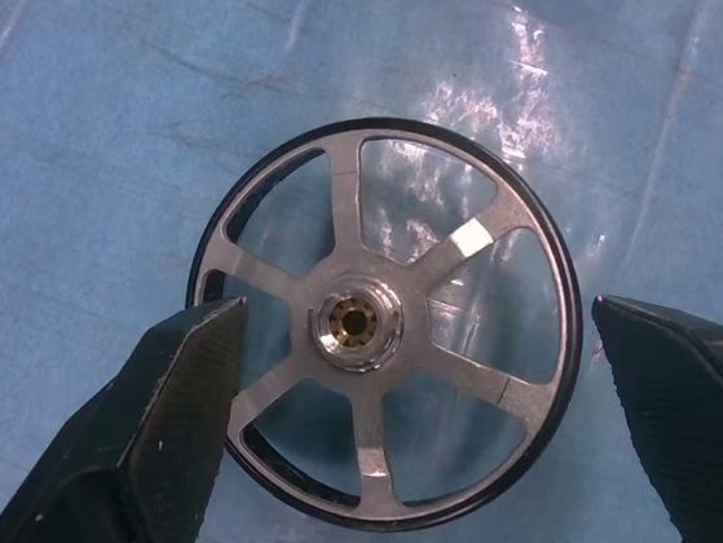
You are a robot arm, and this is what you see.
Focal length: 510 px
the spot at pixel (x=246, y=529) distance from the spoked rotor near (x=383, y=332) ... 7 cm
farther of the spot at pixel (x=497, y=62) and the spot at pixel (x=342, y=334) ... the spot at pixel (x=497, y=62)
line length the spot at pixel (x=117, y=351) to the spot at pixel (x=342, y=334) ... 6 cm
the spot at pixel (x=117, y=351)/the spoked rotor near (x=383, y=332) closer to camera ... the spoked rotor near (x=383, y=332)
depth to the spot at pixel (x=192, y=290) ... 11 cm
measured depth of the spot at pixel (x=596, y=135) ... 13 cm
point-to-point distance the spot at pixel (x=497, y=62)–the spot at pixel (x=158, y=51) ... 9 cm
